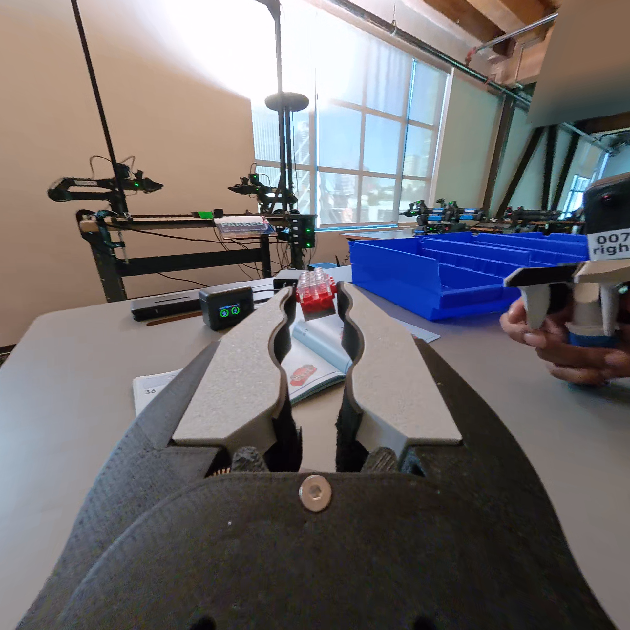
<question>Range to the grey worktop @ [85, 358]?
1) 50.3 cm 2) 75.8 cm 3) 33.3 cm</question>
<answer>3</answer>
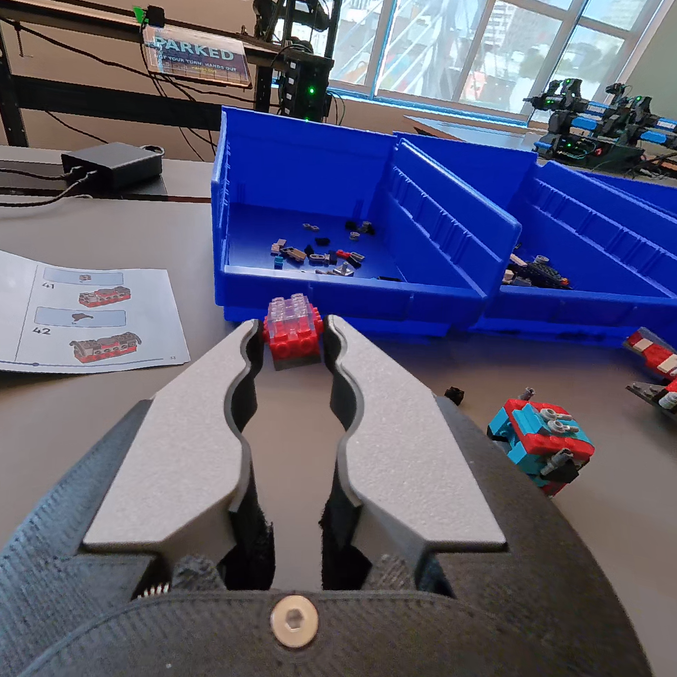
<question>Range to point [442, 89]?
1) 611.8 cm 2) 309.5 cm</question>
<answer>2</answer>
